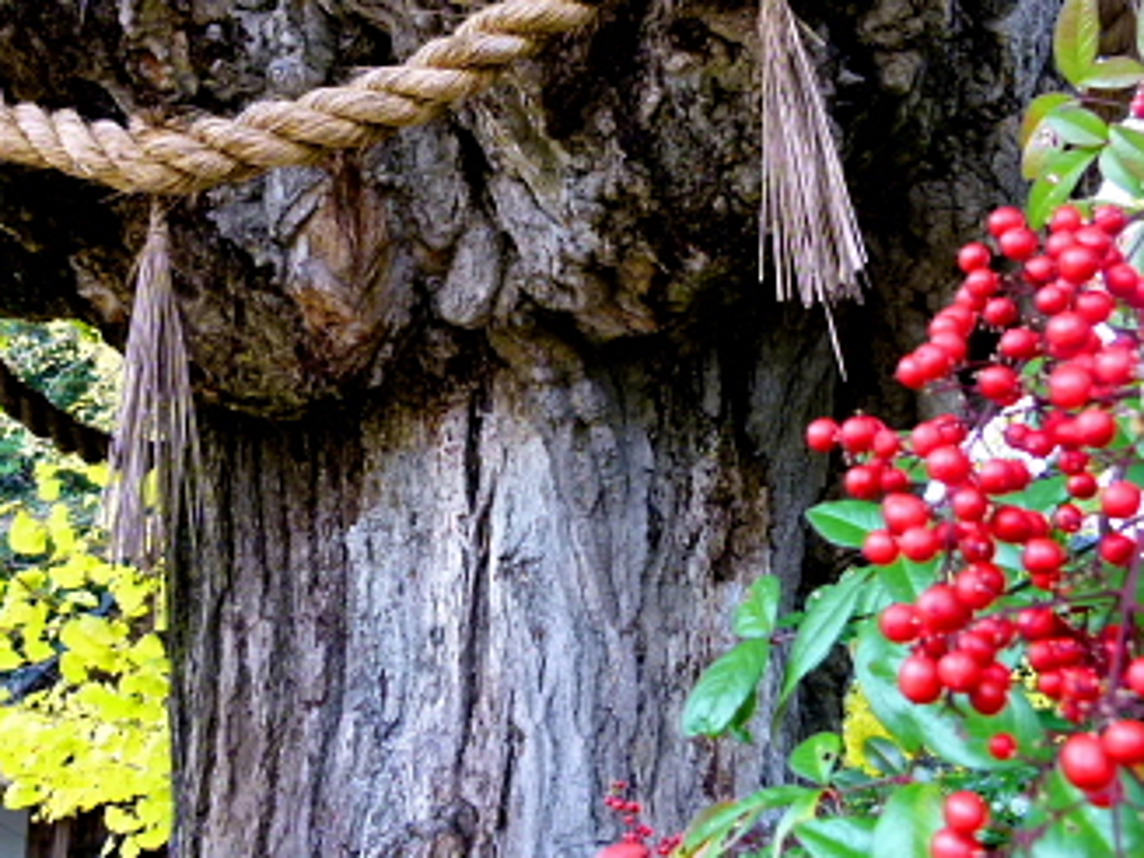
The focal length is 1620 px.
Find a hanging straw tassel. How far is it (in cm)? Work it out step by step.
Pixel: (152, 418)
Edges: (145, 569), (159, 201)
Size in pixels = √((159 − 145)² + (569 − 201)²) = 368 px
Physical size ≈ 36.5 cm
Depth = focal length × physical size ÷ size in pixels = 1620 × 36.5 ÷ 368 = 160.7 cm
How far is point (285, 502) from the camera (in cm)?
206.7
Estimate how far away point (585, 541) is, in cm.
193.7
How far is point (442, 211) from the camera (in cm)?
185.5
